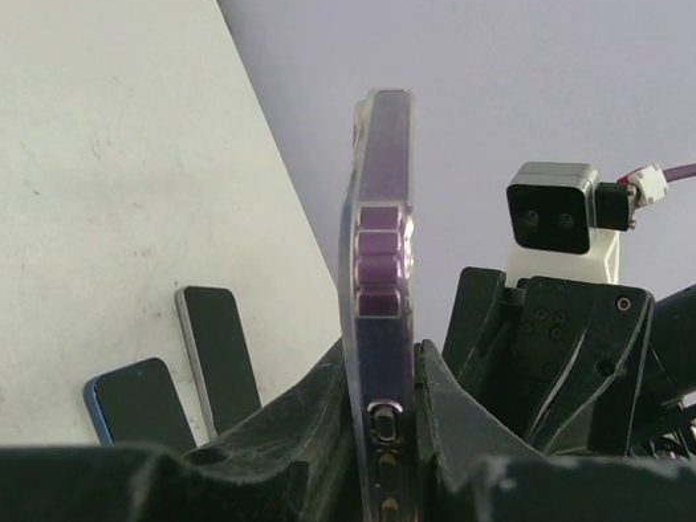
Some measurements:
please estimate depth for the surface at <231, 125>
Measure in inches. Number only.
28.0
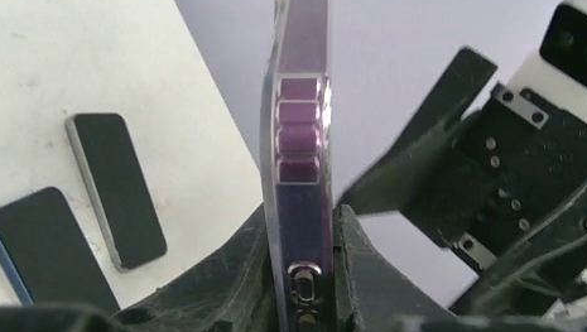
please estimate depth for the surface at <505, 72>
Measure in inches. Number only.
29.0
